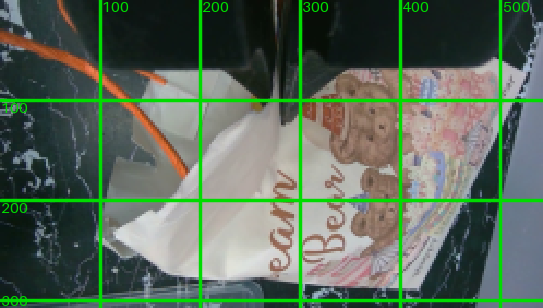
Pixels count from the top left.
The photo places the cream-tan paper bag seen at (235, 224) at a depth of 13.5 centimeters.
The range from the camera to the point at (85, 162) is 27.9 centimeters.
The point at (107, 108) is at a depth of 27.3 centimeters.
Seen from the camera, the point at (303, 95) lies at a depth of 10.1 centimeters.
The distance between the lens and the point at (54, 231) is 28.8 centimeters.
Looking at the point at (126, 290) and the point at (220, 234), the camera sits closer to the point at (220, 234).
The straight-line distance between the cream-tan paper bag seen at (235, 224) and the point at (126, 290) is 26.7 centimeters.
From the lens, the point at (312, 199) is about 15.8 centimeters away.
